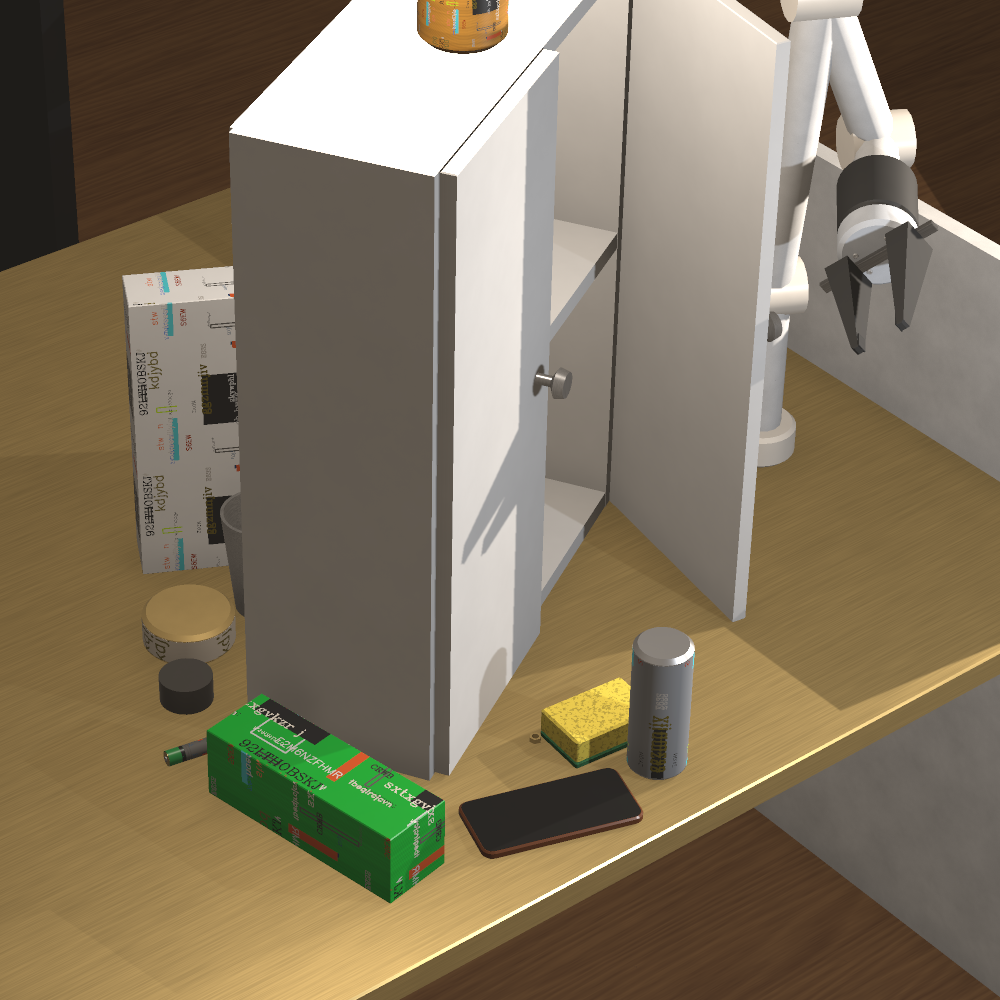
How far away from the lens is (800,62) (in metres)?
2.925

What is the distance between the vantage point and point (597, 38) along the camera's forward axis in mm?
2891

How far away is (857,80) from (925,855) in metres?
0.976

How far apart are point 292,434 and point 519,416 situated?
0.712 feet

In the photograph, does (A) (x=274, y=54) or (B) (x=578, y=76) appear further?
(A) (x=274, y=54)

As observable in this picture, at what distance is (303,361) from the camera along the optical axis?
2633 millimetres

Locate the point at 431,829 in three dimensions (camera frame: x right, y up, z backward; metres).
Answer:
(-0.057, -0.274, -2.709)

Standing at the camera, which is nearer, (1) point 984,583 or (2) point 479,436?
(2) point 479,436

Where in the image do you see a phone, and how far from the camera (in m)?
(550, 813), 2.791 m

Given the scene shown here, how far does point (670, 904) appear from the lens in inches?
143.24

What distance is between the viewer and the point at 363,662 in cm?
278.8

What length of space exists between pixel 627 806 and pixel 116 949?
1.502 ft

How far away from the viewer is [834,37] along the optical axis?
290.9cm

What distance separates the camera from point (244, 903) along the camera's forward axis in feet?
8.869

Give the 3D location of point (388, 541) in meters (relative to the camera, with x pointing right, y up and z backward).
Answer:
(-0.092, -0.034, -2.703)

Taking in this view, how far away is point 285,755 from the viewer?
9.022 ft

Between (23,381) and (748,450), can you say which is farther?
(23,381)

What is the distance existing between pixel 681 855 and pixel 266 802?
1.036 m

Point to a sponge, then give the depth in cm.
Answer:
(589, 723), 285.6 cm
